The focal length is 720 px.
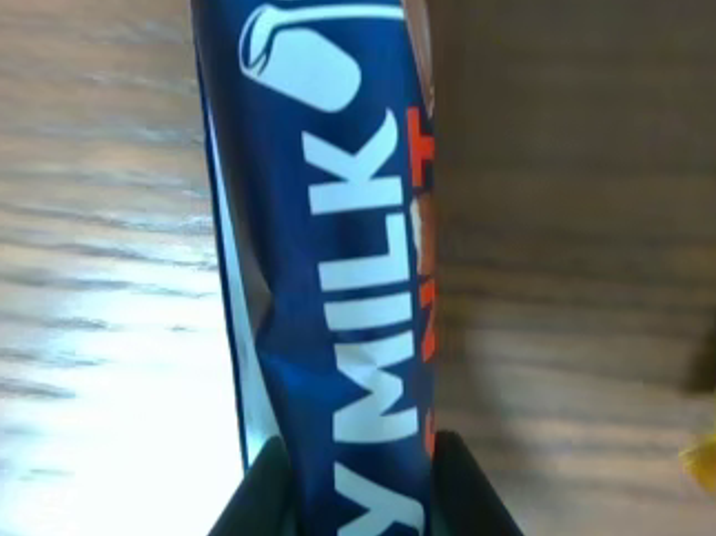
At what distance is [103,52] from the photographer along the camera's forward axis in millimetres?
109

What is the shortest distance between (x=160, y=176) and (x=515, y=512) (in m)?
0.083

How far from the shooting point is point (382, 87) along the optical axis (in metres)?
0.070

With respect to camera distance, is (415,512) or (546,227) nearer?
(415,512)

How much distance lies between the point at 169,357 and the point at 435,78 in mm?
63

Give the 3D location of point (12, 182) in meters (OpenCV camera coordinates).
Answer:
(-0.056, -0.014, 0.115)

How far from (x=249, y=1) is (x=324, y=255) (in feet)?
0.086

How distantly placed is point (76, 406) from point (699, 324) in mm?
105

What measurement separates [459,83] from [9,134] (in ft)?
0.235

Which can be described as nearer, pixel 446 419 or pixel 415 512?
pixel 415 512

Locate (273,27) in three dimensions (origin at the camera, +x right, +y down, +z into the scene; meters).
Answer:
(-0.008, -0.023, 0.069)

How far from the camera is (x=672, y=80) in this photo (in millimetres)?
107

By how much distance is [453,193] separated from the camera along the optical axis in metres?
0.113

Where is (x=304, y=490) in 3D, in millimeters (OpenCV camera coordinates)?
(-6, 24, 81)

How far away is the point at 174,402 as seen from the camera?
0.406 feet

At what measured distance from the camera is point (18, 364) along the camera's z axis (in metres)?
0.123

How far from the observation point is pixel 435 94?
109mm

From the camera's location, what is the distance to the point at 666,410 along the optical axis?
4.74 inches

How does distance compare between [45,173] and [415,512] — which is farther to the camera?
[45,173]

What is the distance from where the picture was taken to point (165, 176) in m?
0.114
